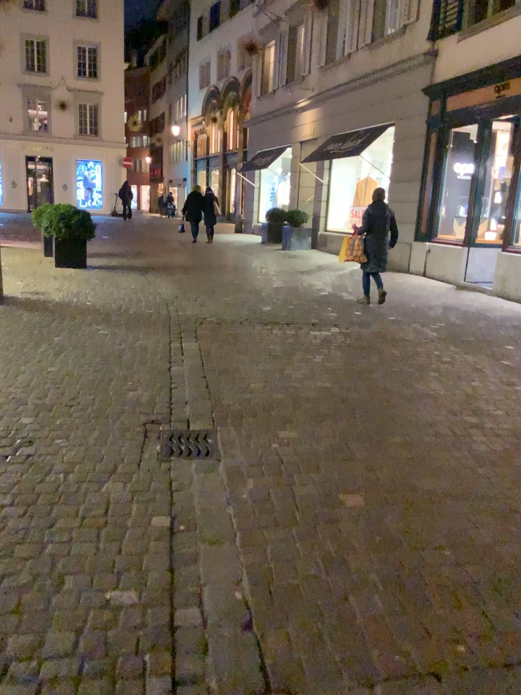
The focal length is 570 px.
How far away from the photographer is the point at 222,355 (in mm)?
4871

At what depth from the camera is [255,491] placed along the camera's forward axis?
8.85 ft

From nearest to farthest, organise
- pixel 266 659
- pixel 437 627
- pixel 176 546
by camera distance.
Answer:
pixel 266 659
pixel 437 627
pixel 176 546

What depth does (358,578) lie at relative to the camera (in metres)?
2.10

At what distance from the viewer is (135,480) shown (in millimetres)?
2742

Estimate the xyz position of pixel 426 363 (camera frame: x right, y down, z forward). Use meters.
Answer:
(1.43, 0.21, 4.93)

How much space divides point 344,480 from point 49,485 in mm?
1397

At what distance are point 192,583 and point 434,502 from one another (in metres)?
1.22

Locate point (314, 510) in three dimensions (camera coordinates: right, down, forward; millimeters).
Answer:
(245, 755, 2541)

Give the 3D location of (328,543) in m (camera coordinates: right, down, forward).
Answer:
(0.28, 0.81, 2.30)

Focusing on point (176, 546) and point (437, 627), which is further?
point (176, 546)

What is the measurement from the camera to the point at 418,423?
3605 millimetres

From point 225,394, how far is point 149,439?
2.96 feet

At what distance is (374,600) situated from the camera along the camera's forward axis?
1988mm

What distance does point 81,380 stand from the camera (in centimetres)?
403

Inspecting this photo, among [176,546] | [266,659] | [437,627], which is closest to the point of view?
[266,659]

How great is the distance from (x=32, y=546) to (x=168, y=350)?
9.29 feet

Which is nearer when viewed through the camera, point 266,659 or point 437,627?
point 266,659

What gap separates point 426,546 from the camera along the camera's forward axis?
2318 mm

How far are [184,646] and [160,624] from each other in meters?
0.12

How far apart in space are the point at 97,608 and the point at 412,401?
2.68 metres

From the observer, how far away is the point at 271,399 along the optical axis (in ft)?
12.9
